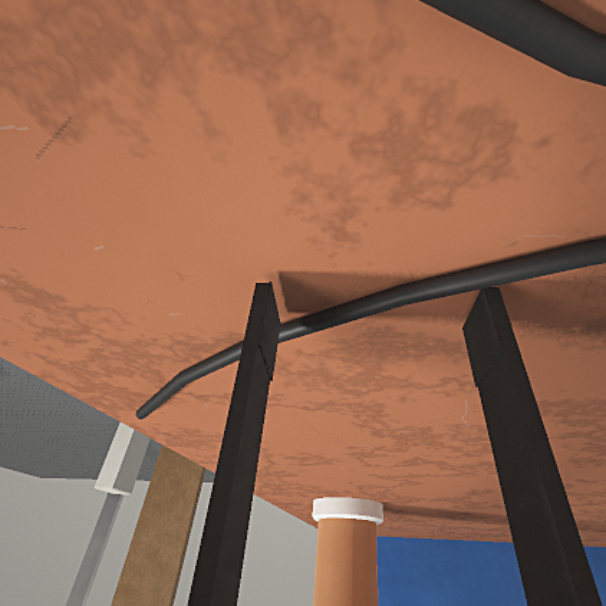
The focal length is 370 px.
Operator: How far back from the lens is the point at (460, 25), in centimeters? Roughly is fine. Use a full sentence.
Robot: The point at (460, 25) has a depth from the camera of 6 cm.
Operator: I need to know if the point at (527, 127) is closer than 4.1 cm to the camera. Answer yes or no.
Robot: no
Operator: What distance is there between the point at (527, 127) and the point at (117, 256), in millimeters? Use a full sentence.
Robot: The straight-line distance between the point at (527, 127) and the point at (117, 256) is 115 mm.
